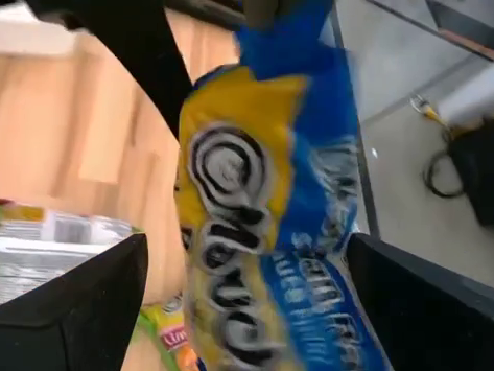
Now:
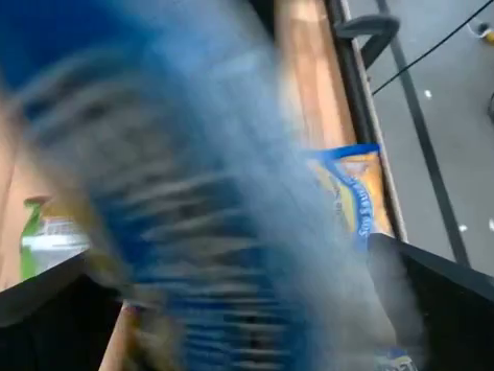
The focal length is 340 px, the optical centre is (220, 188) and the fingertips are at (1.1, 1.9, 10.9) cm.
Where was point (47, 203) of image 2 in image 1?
[9, 206]
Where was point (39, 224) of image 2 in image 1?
out of view
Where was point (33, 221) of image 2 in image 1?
out of view
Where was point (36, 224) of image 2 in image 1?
out of view
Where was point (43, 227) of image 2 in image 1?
[0, 229]
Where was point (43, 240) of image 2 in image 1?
out of view
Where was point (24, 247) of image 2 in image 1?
out of view
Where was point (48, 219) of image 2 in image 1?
[7, 223]
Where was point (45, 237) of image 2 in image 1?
[0, 239]
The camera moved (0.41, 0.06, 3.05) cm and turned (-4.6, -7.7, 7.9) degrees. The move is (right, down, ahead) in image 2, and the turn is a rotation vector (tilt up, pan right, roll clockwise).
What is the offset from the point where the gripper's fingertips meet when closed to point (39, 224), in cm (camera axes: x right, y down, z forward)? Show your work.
Match in image 1: out of view, so can't triangulate
Estimated depth ≈ 27.2 cm
Right of the camera = (x − centre x) × depth ÷ focal length = (39 − 220) × 27.2 ÷ 340 = -14.5 cm
Down from the camera = (y − centre y) × depth ÷ focal length = (224 − 188) × 27.2 ÷ 340 = 2.9 cm
From the fingertips = (right, down, depth) − fingertips = (-14.5, 2.9, 27.2) − (1.1, 1.9, 10.9) = (-15.6, 1.0, 16.3) cm
Between the fingers? no
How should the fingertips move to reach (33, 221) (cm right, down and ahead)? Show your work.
Match in image 1: out of view, so can't triangulate
Estimated depth ≈ 27.5 cm
Right of the camera = (x − centre x) × depth ÷ focal length = (33 − 220) × 27.5 ÷ 340 = -15.1 cm
Down from the camera = (y − centre y) × depth ÷ focal length = (221 − 188) × 27.5 ÷ 340 = 2.7 cm
From the fingertips = (right, down, depth) − fingertips = (-15.1, 2.7, 27.5) − (1.1, 1.9, 10.9) = (-16.2, 0.8, 16.6) cm
Between the fingers? no
